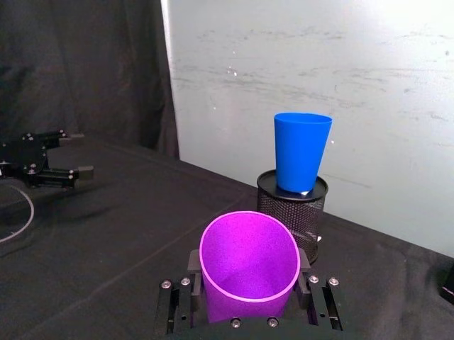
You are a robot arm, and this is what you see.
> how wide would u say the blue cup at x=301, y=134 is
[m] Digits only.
0.051
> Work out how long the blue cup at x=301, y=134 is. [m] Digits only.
0.095
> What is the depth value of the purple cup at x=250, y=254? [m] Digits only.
0.172
